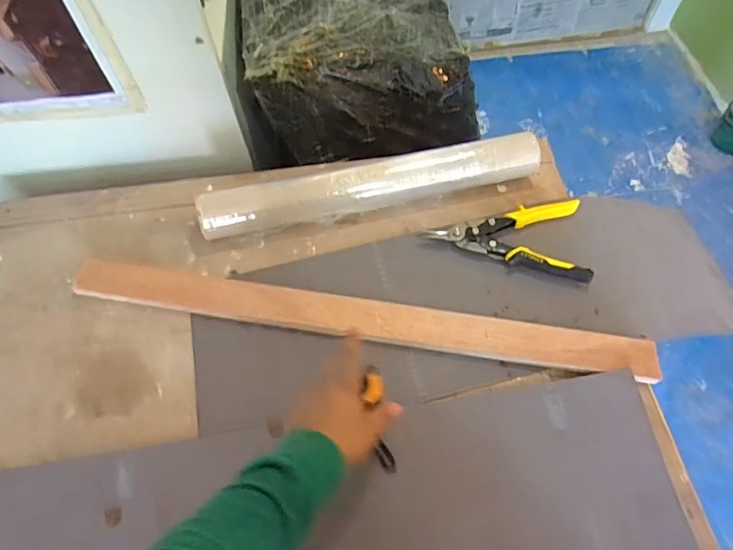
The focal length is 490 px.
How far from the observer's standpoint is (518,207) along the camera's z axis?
2.448 ft

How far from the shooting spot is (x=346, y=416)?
49.1 centimetres

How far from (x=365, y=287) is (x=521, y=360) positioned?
231mm

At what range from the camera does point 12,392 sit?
2.128 ft

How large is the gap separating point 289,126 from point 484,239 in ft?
1.18

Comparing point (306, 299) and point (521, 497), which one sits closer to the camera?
point (521, 497)

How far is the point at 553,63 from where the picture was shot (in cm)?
211.5

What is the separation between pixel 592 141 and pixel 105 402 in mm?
1940

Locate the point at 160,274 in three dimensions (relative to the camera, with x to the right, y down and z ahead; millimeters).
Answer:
(-303, -1, 721)

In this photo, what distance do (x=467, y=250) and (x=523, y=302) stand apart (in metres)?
0.11

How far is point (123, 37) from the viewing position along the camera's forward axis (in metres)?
0.69

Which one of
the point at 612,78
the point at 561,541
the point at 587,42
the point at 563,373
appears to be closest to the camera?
the point at 561,541

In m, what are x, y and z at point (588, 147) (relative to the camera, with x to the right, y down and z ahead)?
(0.881, -0.505, 1.936)

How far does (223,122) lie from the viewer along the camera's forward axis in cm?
82.1

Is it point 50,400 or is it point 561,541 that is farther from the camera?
point 50,400

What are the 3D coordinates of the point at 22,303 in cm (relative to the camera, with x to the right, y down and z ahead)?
(-50.5, 4.2, 71.7)

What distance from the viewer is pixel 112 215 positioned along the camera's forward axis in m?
0.79

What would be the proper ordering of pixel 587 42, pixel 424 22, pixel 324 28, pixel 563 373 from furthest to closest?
1. pixel 587 42
2. pixel 424 22
3. pixel 324 28
4. pixel 563 373

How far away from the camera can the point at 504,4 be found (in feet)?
6.96

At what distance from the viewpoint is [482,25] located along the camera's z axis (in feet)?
7.18

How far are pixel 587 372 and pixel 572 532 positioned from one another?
0.18m

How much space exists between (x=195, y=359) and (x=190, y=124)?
0.41 metres

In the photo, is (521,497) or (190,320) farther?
(190,320)
